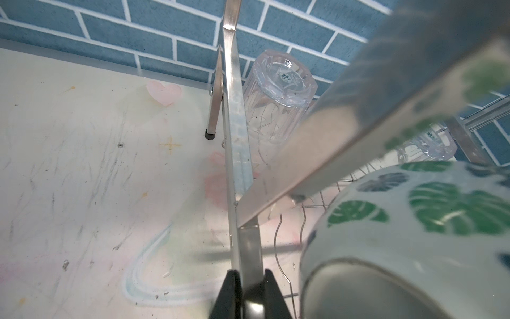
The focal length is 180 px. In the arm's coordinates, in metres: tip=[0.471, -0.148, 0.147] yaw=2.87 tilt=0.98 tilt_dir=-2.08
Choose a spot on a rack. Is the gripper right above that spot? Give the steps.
Rack: at (234, 105)
Going straight down, the gripper lands at: (246, 278)
Error right in the image ≈ -0.016 m
Error up in the image ≈ 0.085 m
Image right, in the arm's axes = (cos(yaw), sin(yaw)) = (cos(2.87), sin(2.87)) = (-0.963, 0.268)
Image up, in the arm's axes = (-sin(yaw), cos(yaw)) = (-0.268, -0.963)
Move = error right * image right + error up * image up = -0.016 * (-0.963, 0.268) + 0.085 * (-0.268, -0.963) = (-0.007, -0.086) m
Target = tip + move = (0.471, -0.148) + (-0.007, -0.086) = (0.464, -0.234) m
Distance to move = sqrt((-0.007)^2 + (-0.086)^2) = 0.086 m
Lined up (within 0.02 m)? 0.086 >= 0.02, so no
